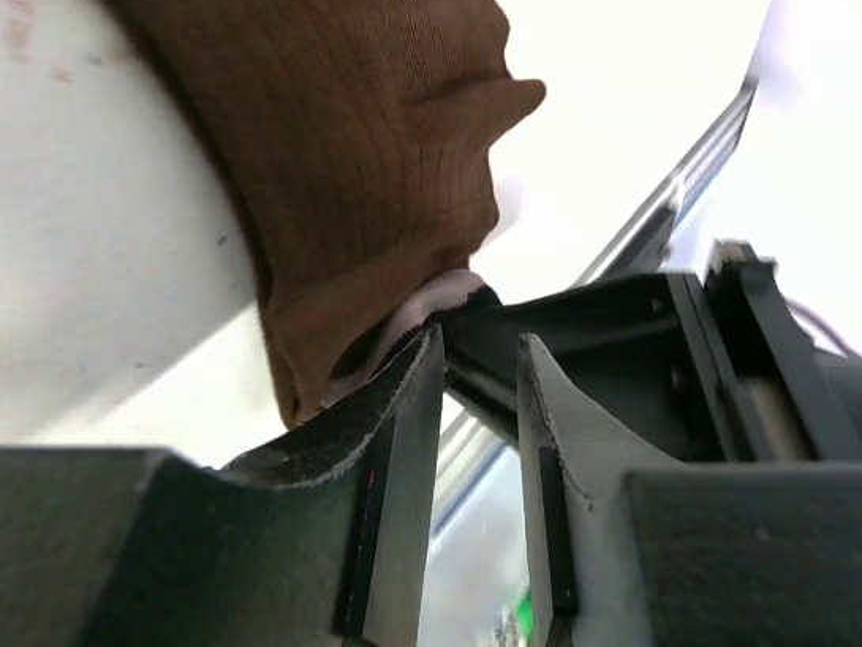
Tell the distance of the fingers tips to the brown sock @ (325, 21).
Answer: Roughly 0.078 m
